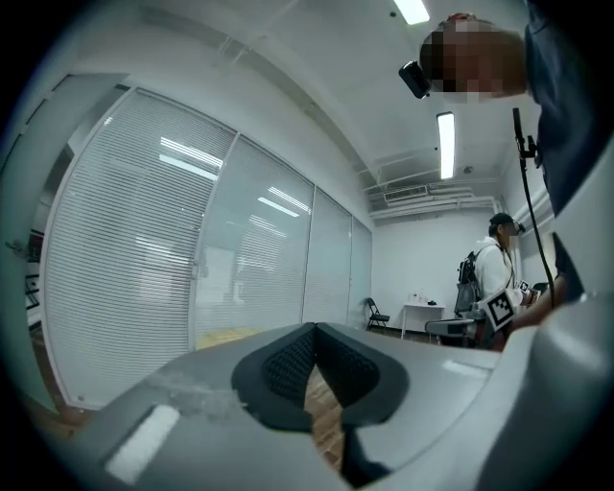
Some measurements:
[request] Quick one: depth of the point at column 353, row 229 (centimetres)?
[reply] 285.8 centimetres.
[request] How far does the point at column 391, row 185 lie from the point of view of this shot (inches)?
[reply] 125.2 inches.
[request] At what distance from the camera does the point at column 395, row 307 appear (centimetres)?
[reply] 308.3 centimetres.
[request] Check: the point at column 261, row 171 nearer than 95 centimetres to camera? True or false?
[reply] False.
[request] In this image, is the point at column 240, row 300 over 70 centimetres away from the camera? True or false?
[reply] True.
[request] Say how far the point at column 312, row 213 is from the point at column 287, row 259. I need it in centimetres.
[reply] 75.5 centimetres.
